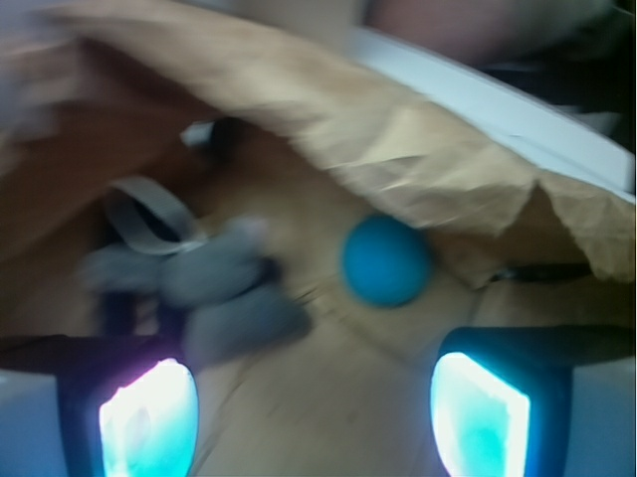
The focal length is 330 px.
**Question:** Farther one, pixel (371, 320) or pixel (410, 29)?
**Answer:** pixel (410, 29)

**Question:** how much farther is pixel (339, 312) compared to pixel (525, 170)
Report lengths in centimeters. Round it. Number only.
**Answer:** 9

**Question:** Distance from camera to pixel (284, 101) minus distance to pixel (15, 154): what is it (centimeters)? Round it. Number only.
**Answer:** -2

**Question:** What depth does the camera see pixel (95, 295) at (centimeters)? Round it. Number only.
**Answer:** 16

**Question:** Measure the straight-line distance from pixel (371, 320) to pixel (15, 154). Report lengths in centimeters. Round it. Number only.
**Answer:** 15

